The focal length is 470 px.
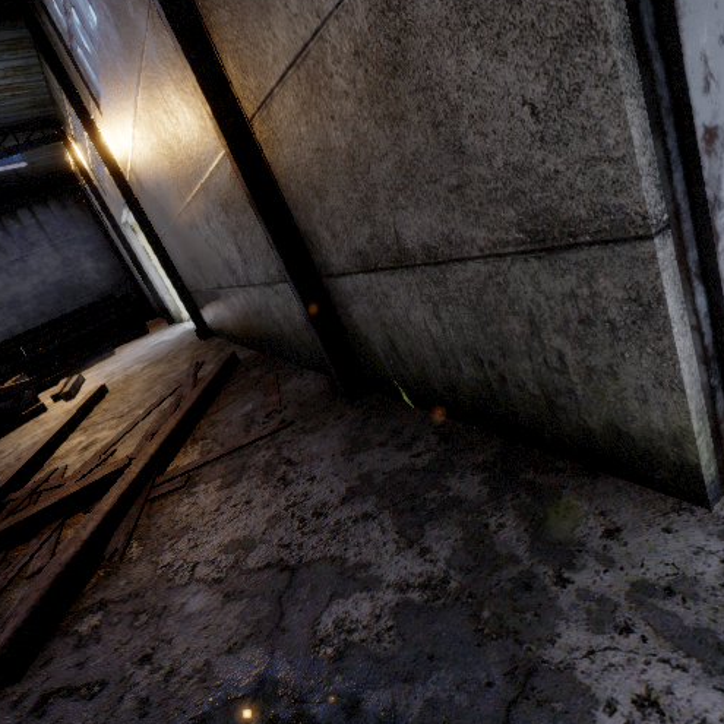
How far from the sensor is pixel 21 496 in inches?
221

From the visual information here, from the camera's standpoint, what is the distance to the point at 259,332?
711cm

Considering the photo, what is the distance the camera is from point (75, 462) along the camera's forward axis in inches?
252

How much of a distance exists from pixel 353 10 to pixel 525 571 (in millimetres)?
2633

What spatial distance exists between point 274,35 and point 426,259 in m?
1.63

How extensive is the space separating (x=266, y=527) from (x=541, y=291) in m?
2.28

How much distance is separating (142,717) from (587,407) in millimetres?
2500

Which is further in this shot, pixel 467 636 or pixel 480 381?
pixel 480 381

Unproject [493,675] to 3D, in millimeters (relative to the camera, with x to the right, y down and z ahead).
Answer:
(476, 1128, 1704)

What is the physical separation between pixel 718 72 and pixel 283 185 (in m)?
2.90

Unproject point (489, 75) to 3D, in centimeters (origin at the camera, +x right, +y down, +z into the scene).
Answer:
(48, -108, 173)

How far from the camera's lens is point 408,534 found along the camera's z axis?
2.53m

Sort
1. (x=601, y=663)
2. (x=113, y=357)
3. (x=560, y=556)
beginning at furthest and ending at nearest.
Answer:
(x=113, y=357), (x=560, y=556), (x=601, y=663)

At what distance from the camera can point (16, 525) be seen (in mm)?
4393

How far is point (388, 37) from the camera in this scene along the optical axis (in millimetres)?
2040

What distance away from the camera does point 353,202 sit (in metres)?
2.99

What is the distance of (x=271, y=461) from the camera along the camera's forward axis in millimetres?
3997

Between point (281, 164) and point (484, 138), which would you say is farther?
point (281, 164)

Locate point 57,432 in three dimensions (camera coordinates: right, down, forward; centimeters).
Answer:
(-495, 114, 771)

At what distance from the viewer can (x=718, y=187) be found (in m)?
1.57

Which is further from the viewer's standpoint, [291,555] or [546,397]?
[291,555]

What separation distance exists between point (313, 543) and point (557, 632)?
146 cm

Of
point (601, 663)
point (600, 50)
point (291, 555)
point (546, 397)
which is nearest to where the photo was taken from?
point (600, 50)
